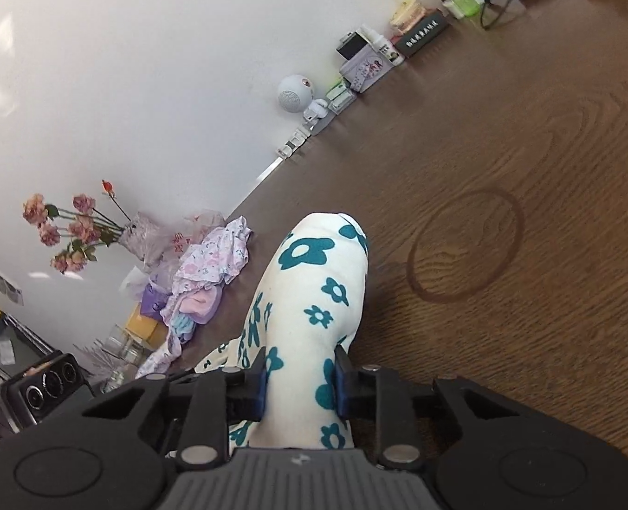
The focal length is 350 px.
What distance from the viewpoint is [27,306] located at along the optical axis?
6.317 feet

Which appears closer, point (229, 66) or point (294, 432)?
point (294, 432)

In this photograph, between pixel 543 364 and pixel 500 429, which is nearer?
pixel 500 429

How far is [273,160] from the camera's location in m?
0.840

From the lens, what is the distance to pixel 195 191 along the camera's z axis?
94.7 cm

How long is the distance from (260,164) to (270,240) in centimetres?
43.8

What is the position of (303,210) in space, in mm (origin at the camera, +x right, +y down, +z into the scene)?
(-13, -56, 443)

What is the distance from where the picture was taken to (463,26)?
0.403 m

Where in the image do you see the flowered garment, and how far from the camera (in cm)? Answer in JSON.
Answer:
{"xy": [316, 280], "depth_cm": 14.9}

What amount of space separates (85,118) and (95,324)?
144.9cm

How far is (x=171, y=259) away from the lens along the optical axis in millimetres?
901

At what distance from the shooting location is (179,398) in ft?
0.267

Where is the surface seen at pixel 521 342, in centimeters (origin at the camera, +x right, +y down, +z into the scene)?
(8.3, 3.4, 11.8)

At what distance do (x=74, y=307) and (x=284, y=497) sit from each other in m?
2.222

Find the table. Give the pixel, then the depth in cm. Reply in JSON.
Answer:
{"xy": [534, 304], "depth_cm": 12.2}

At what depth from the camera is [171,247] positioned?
0.956m

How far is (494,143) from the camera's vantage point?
204 millimetres

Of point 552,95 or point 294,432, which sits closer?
point 294,432

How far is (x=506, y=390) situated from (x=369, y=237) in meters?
0.172
